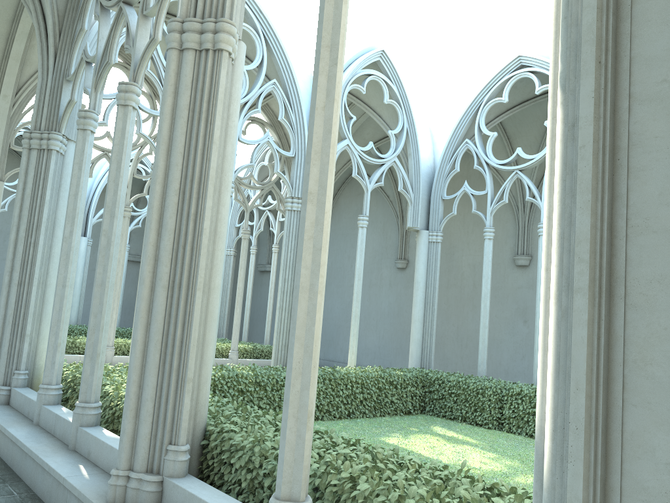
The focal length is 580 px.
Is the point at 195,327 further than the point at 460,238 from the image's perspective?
No

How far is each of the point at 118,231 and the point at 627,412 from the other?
5.27 m

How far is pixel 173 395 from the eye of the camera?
4255 millimetres

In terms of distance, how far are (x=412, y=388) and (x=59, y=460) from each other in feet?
24.8

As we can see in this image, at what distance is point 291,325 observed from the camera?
3282 mm

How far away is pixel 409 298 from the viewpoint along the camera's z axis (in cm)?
1948

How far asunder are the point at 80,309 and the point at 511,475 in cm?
1786

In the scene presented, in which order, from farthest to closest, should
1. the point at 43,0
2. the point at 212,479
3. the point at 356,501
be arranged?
the point at 43,0 → the point at 212,479 → the point at 356,501

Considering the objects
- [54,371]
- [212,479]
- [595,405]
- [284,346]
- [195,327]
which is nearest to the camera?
[595,405]

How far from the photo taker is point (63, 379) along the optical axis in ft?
24.3

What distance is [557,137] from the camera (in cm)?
214

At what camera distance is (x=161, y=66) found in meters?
9.36

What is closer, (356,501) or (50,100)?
(356,501)

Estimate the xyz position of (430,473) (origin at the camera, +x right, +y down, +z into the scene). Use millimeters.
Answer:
(594, 1385, 3619)

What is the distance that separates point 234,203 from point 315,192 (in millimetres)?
17640

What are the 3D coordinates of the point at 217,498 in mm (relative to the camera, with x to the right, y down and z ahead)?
(-763, 1601, 3772)

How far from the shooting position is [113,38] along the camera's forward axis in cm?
688

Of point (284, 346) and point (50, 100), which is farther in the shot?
point (284, 346)

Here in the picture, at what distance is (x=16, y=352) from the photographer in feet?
25.3

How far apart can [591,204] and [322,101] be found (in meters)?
1.98

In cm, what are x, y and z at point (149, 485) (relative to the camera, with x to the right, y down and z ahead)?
(-132, 166, 412)

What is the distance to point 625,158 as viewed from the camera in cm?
181

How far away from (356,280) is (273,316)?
13.6 metres
